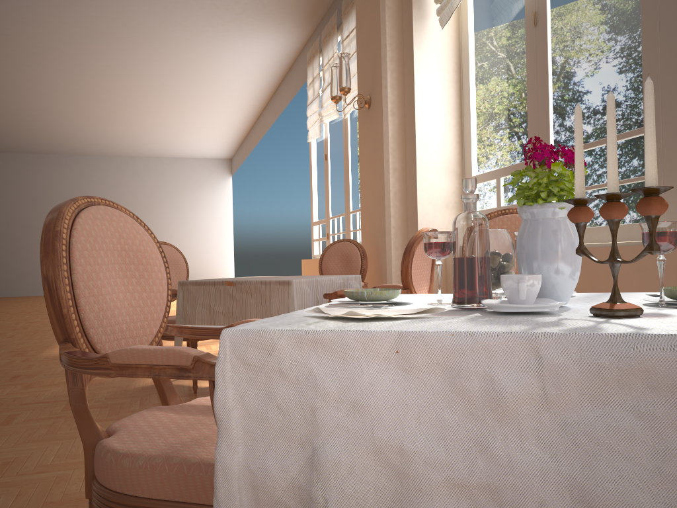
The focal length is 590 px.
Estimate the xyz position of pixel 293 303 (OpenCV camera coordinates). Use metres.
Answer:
(-0.22, 0.21, 2.95)

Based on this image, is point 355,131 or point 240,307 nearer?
point 240,307

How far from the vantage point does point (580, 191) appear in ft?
2.93

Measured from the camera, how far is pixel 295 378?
2.53 ft

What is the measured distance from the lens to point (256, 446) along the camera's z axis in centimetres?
79

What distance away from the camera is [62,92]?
10.8 meters

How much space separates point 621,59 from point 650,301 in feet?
6.59

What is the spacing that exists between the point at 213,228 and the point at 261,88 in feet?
25.3

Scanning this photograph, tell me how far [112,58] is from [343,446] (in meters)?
9.69

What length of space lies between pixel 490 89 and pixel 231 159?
15.1m

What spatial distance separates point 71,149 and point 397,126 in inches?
566

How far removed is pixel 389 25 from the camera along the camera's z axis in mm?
4111

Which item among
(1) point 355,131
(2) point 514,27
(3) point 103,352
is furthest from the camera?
(1) point 355,131

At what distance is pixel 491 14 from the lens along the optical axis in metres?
3.69

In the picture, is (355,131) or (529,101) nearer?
(529,101)

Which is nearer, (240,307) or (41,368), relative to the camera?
(240,307)

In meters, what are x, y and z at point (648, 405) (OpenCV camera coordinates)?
(0.34, 0.16, 0.65)

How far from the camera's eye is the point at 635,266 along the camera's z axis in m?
2.41

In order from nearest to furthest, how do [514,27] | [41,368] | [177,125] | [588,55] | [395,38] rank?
[588,55] < [514,27] < [395,38] < [41,368] < [177,125]

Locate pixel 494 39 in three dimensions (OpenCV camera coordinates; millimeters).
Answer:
(976, -1383, 3658)

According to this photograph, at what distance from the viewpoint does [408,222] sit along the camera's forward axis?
411 centimetres

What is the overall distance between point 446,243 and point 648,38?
205 centimetres

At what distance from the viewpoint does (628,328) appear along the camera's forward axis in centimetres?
70
